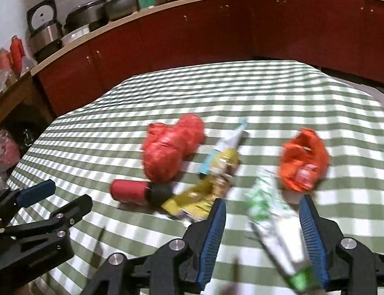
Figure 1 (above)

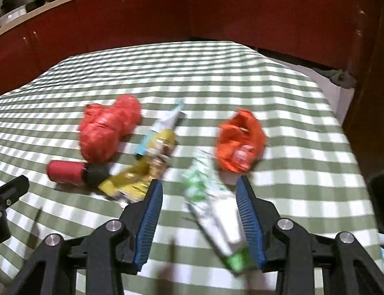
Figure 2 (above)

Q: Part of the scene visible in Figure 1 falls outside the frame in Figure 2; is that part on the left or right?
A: Left.
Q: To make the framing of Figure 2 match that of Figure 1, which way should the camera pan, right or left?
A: Left.
